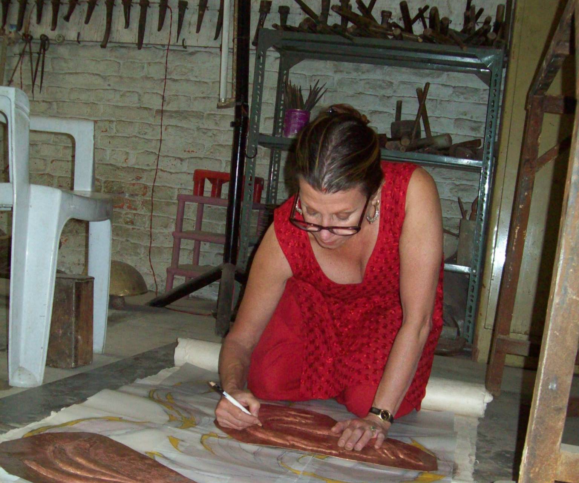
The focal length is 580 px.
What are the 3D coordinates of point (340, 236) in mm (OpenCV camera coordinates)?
(122, -13, 1397)

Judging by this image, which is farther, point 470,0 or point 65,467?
point 470,0

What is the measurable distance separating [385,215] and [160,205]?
9.08ft

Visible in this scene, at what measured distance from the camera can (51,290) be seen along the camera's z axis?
1.72m

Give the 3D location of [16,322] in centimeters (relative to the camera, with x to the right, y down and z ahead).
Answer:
(-80, 24, 171)

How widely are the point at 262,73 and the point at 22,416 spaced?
221cm

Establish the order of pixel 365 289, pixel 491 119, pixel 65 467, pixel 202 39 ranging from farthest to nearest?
pixel 202 39
pixel 491 119
pixel 365 289
pixel 65 467

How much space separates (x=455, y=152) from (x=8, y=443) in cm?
250

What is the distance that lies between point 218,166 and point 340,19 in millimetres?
1236

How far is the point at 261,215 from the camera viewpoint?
3350mm

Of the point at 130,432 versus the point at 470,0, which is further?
the point at 470,0

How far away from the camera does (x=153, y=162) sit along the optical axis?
4.07m

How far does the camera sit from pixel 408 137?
318 centimetres

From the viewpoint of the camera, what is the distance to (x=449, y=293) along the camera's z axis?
3260mm

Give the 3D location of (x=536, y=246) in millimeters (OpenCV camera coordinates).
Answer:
(1101, 22, 2598)

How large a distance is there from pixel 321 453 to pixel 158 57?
332 centimetres

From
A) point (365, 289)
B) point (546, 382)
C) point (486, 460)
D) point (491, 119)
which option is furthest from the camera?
point (491, 119)

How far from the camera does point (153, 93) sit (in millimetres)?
4055

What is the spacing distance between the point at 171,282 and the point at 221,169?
842 mm

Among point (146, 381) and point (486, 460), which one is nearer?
point (486, 460)

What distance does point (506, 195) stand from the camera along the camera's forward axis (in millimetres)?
2641

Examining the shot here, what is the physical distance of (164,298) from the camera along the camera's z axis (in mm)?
2961

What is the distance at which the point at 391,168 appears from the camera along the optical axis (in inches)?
61.7
